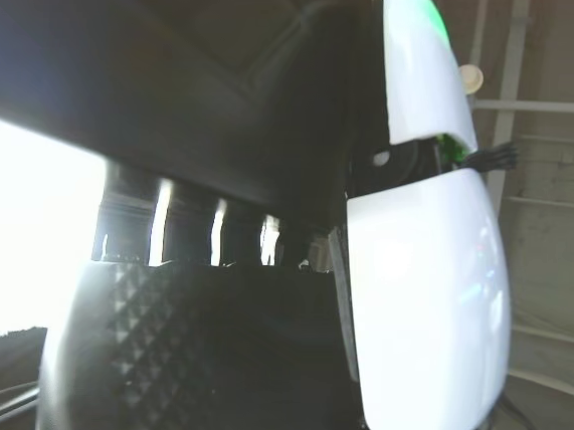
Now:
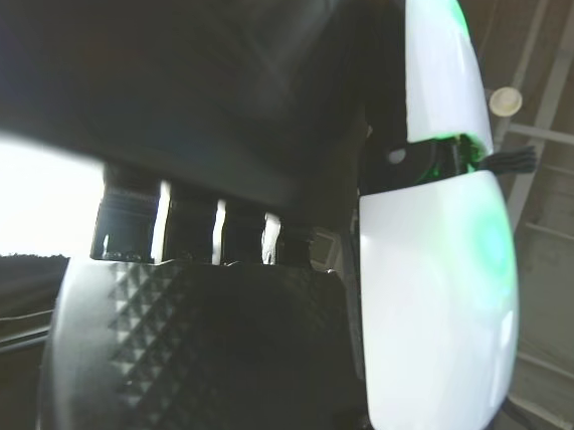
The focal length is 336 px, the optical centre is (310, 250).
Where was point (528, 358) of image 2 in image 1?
[535, 332]
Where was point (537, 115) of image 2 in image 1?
[501, 87]
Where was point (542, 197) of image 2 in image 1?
[521, 168]
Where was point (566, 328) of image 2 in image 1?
[568, 295]
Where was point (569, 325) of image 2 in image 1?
[571, 291]
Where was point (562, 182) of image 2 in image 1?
[538, 149]
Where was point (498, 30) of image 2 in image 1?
[448, 10]
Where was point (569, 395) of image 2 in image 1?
out of view
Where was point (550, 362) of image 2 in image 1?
[558, 332]
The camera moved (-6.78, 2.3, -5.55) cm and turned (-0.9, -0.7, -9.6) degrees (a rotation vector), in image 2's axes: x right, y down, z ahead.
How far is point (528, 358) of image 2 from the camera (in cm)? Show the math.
In image 1: (535, 332)
Lens distortion: small
With the camera's turn undone = (535, 332) rotated by (0.9, 0.7, 9.6) degrees = (523, 364)
Disparity in y = 364 - 358 = 6 px, too small to triangulate
Depth: about 242.4 cm
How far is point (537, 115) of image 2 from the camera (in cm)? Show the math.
In image 1: (501, 87)
Lens distortion: small
With the camera's turn undone = (501, 87) rotated by (0.9, 0.7, 9.6) degrees = (533, 114)
Disparity in x = 533 - 537 = -4 px, too small to triangulate
Depth: about 217.3 cm
